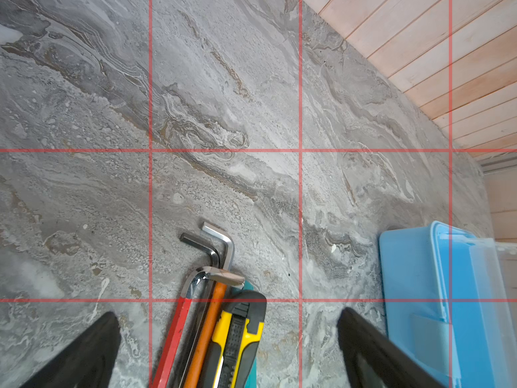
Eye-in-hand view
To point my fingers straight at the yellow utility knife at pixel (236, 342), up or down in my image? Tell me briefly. Down.
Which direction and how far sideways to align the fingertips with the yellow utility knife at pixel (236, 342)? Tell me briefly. Roughly 8 millimetres to the right.
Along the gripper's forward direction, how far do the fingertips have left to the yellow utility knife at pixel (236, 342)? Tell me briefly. Around 55 millimetres to go.
